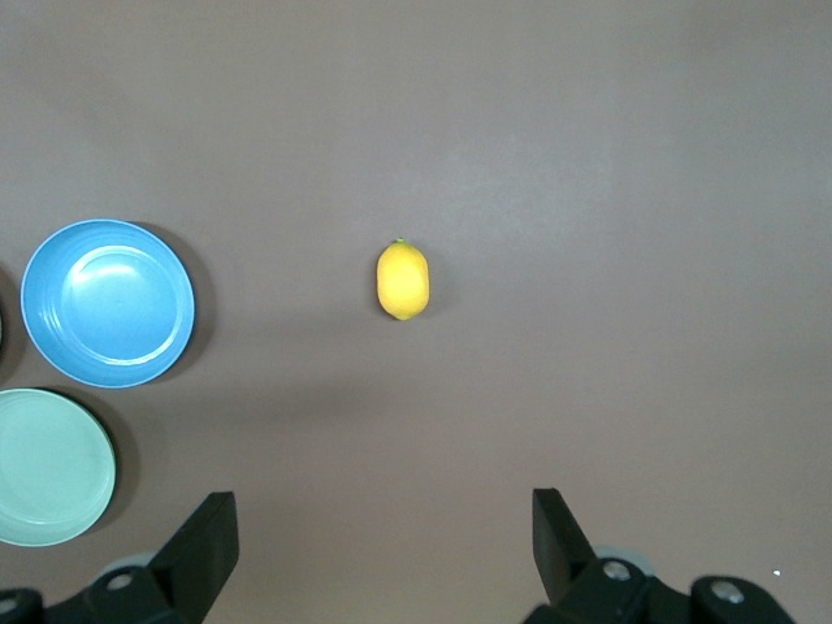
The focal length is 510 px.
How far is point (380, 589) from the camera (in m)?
0.661
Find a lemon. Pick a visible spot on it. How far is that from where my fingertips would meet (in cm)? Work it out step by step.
Where the fingertips would meet: pixel (386, 497), depth ≈ 16.4 cm
Lemon: pixel (404, 278), depth ≈ 55.1 cm
Forward = object depth − fingertip depth = 55.1 − 16.4 = 38.7 cm
Right of the fingertips ≈ -0.5 cm
Down from the fingertips ≈ -9.8 cm
Distance = √(forward² + right² + down²) = √(38.7² + (-0.5)² + (-9.8)²) = 39.9 cm
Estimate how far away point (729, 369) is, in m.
0.633
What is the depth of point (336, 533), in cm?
65.1
